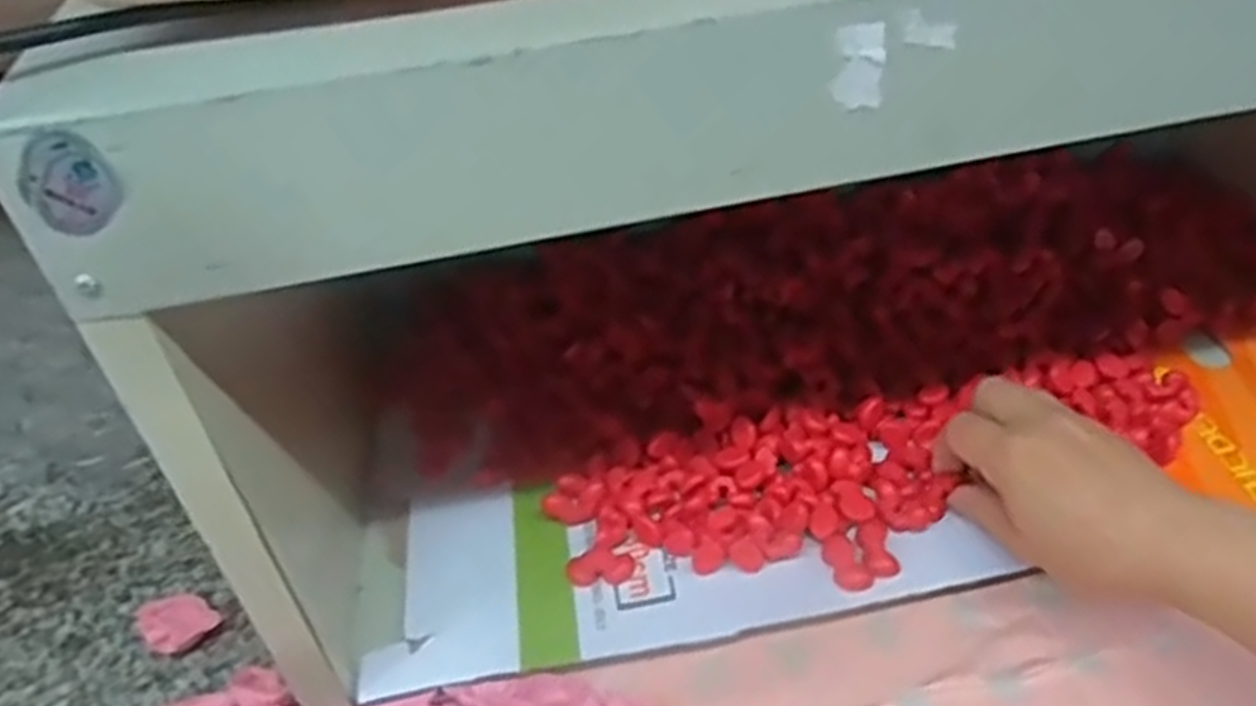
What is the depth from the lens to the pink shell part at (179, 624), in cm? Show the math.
Edges: (134, 623), (223, 623)
Actual size parallel to the image plane ≈ 4.3 cm
Size in pixels = 223 − 134 = 89 px
Focal length ≈ 1030 px
Depth = focal length × actual size / size in pixels = 1030 × 4.3 / 89 = 49.8 cm
